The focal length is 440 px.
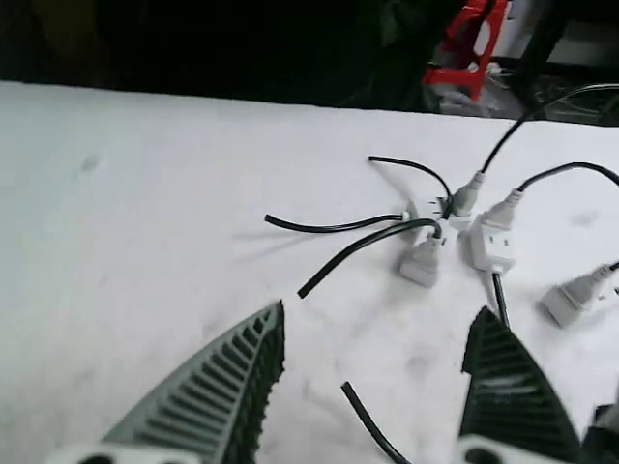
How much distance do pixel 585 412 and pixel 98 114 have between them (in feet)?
1.582

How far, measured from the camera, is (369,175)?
1.364 feet

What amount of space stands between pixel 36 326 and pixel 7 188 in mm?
147

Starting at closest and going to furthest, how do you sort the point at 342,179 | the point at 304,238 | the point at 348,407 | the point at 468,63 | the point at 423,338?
the point at 348,407 < the point at 423,338 < the point at 304,238 < the point at 342,179 < the point at 468,63

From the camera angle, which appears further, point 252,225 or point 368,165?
point 368,165

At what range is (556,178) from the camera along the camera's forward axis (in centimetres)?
43.7

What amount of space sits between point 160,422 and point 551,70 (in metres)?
2.148

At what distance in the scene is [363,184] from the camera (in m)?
0.406

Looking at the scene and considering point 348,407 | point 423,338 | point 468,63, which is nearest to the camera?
point 348,407

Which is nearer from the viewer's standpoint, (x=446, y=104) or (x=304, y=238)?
(x=304, y=238)

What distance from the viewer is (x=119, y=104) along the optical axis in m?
0.460

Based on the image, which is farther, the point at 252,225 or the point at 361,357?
the point at 252,225

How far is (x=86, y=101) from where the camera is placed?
458 mm

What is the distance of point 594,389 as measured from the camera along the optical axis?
28.0 cm

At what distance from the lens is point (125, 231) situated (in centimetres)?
34.2

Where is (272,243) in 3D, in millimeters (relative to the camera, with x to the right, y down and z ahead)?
(-31, 8, 347)

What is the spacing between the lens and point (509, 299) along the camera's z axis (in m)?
0.326

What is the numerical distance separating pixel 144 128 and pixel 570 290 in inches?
15.69

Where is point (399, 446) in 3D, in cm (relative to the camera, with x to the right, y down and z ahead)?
(5.0, 12.0, 24.7)

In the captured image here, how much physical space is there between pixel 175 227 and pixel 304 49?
290 millimetres

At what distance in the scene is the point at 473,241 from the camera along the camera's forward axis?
355 mm

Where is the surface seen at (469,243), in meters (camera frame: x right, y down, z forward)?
(0.132, 0.008, 0.363)

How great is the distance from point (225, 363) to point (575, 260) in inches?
13.90
